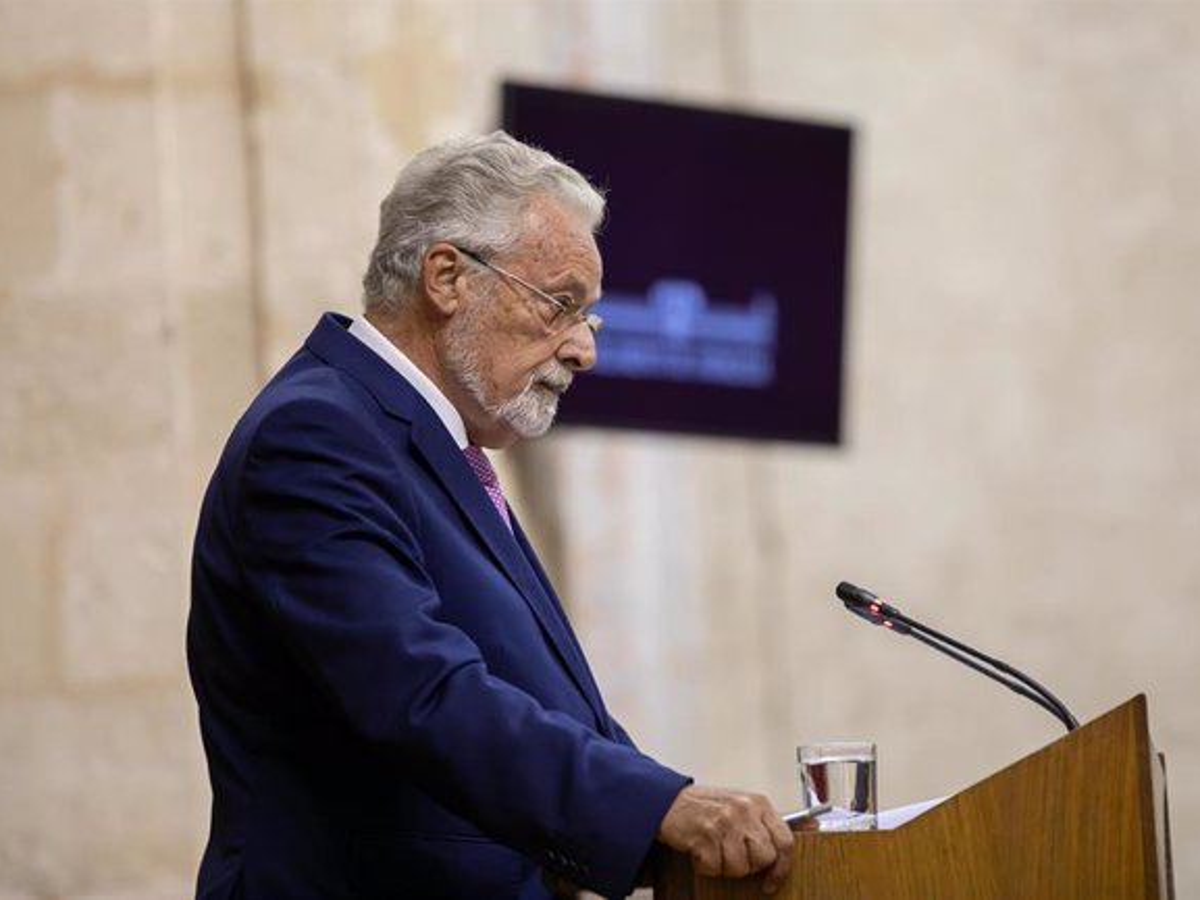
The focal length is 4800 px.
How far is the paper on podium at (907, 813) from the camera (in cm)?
618.7
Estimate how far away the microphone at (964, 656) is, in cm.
680.1
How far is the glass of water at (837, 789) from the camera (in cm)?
616.4
